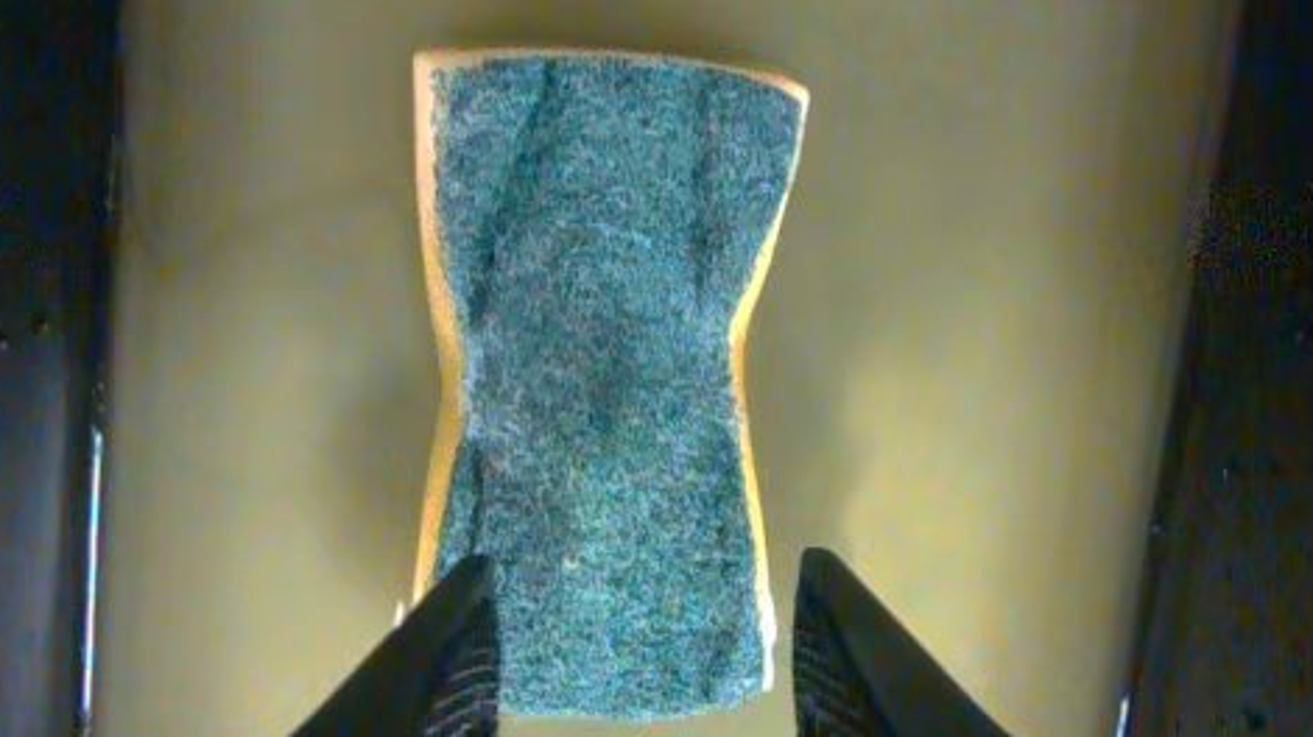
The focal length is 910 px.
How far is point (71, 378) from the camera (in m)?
0.13
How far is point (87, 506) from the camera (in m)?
0.14
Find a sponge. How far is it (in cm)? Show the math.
Pixel: (604, 157)
Edges: (610, 54), (610, 718)
Size in pixels = 718 - 54 = 664 px
Physical size ≈ 9.0 cm
Distance = focal length · physical size / size in pixels = 910 · 9.0 / 664 = 12.3 cm
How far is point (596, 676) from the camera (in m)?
0.12
